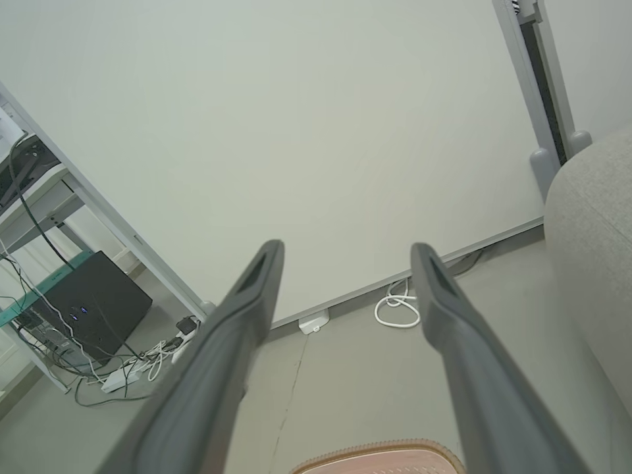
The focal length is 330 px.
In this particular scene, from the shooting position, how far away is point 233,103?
0.682 metres

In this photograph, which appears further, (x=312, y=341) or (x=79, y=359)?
(x=79, y=359)

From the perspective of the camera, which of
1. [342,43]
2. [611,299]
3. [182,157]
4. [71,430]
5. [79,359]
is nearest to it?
[611,299]

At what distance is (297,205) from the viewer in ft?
2.566

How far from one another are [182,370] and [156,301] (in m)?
2.515

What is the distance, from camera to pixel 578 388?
466mm

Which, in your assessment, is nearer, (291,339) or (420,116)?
(420,116)

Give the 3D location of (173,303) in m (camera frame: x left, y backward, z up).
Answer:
(0.867, -2.057, -0.404)

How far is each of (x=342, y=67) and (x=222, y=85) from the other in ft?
0.801

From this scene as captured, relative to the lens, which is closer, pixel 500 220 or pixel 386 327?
pixel 500 220

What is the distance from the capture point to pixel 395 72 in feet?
1.957

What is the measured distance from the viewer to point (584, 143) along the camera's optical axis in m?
0.590

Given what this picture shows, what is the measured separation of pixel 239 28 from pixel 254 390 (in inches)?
34.90

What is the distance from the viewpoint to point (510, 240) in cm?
80.5

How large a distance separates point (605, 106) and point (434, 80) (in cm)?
34.2

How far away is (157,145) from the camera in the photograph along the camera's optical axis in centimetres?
76.3

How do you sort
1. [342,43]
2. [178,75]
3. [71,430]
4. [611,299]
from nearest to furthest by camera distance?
[611,299] → [342,43] → [178,75] → [71,430]

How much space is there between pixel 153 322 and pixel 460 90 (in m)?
2.024

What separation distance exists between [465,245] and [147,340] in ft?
5.681

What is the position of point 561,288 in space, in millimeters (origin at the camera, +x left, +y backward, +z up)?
(-348, -419, -73)

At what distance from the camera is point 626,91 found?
0.533 m

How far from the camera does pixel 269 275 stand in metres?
0.093

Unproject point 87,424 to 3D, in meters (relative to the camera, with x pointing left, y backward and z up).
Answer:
(0.935, -1.371, -0.767)
